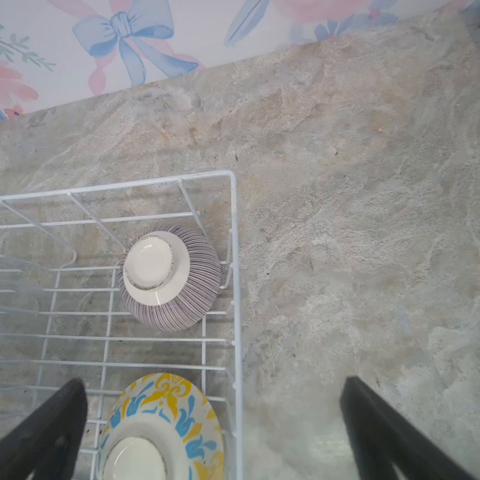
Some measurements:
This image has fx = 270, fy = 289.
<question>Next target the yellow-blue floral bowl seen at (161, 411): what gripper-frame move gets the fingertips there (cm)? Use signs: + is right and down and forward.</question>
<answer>-4.1, 12.9, 7.7</answer>
